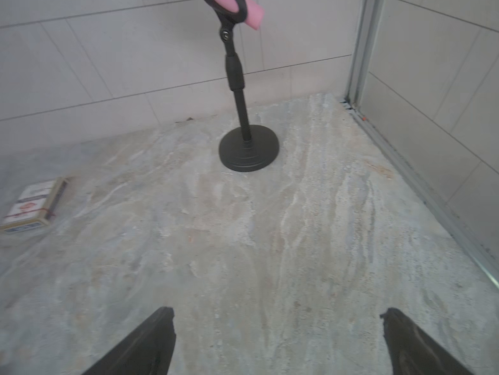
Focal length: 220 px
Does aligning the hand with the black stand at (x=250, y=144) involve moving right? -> No
